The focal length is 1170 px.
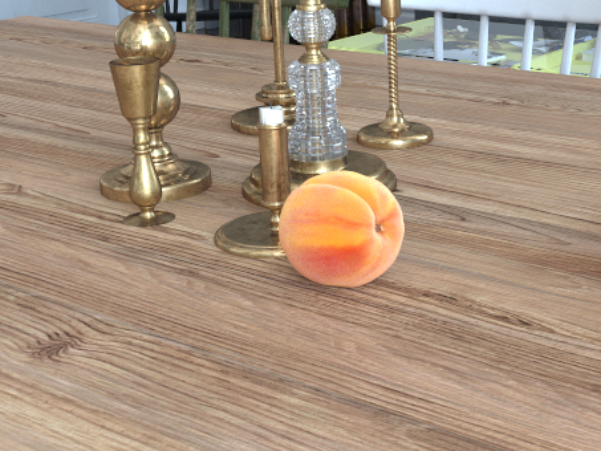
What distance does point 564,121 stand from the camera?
1.24m

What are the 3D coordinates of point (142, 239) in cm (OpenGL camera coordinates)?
(-13, -1, -96)

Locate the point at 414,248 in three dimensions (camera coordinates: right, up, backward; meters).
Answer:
(0.09, -0.02, -0.90)

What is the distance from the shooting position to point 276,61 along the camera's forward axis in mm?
1282

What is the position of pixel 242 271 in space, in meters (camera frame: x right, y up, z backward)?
(-0.04, -0.03, -0.88)

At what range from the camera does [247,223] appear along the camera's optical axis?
0.96 meters

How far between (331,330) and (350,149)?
1.48 ft

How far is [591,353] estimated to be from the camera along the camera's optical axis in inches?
27.9

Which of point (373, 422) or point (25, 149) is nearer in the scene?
point (373, 422)

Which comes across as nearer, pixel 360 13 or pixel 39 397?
pixel 39 397

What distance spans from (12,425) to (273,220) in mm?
323

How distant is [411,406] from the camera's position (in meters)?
0.66

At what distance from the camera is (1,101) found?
4.91 feet

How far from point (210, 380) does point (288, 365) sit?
48 millimetres

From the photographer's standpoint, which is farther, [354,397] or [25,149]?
[25,149]

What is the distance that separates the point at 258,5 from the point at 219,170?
798 millimetres

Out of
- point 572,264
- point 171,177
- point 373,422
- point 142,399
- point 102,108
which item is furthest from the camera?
point 102,108

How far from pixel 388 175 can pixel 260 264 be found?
8.4 inches

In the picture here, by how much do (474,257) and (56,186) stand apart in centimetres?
44

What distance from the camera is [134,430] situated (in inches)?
25.6

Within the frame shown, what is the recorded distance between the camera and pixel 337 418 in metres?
0.65

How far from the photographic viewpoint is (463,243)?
0.91 meters

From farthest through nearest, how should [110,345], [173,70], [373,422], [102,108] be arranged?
[173,70] → [102,108] → [110,345] → [373,422]
